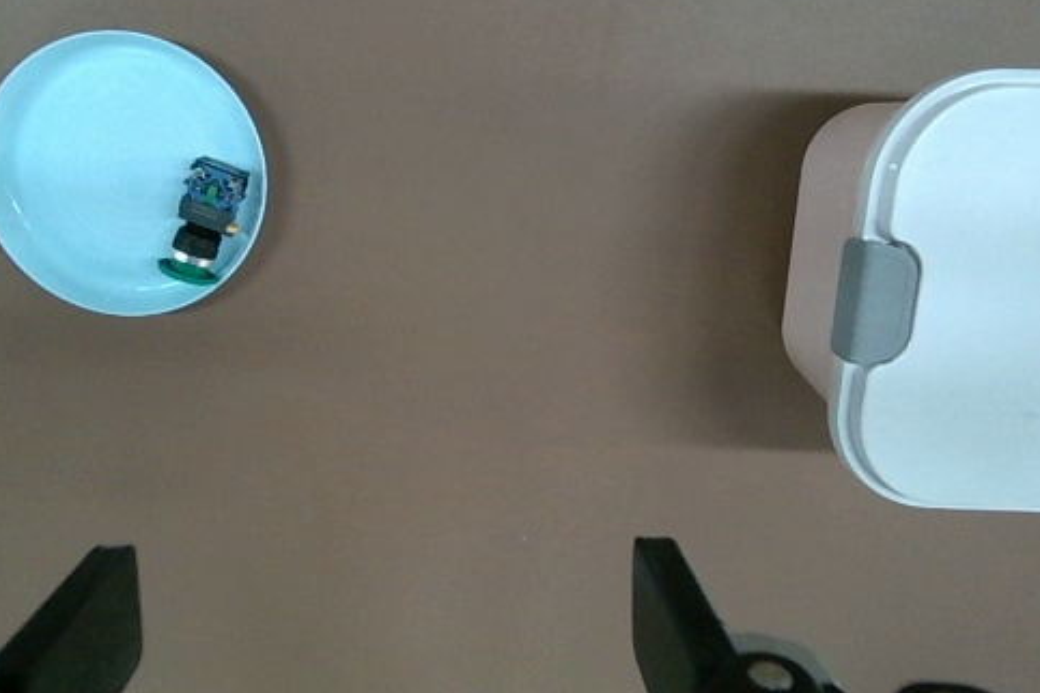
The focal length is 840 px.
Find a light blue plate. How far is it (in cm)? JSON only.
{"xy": [95, 128], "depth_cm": 54.5}
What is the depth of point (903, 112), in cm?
40.8
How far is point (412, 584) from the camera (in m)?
0.623
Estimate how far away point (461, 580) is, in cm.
62.3
